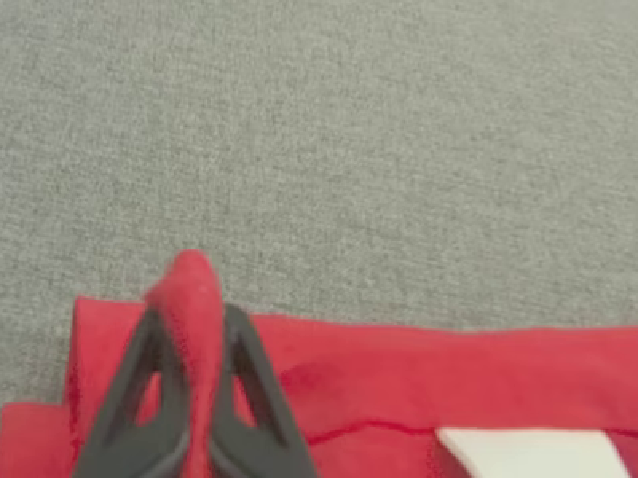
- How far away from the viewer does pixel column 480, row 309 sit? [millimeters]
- Estimated at 188 millimeters.
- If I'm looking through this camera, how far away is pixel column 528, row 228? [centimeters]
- Close to 21.5 centimeters.
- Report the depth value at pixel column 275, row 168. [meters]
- It's about 0.199 meters away.
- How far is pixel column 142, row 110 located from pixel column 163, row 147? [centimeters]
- Looks like 1.4 centimeters.
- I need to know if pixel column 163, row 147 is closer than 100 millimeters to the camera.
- no
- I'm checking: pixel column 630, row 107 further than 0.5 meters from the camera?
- no
